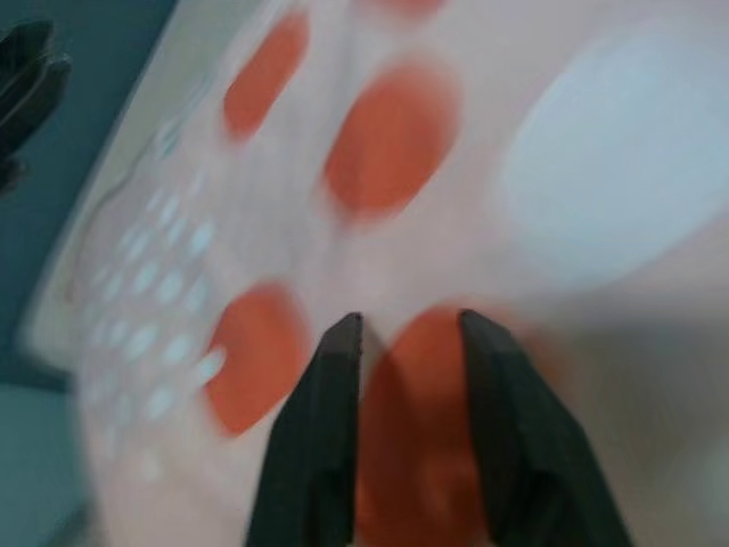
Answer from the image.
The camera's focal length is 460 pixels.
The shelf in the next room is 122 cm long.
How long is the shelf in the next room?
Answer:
The shelf in the next room is 122 cm long.
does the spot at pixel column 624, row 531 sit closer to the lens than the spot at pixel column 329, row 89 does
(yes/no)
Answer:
Yes.
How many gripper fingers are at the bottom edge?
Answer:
Two fingers
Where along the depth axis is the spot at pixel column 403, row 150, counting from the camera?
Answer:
It's 4.9 inches away.
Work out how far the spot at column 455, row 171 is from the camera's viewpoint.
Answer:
Around 4.4 inches.
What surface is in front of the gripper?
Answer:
A pale surface with orange and white spots
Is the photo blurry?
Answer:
Yes, much of the photo is blurry.
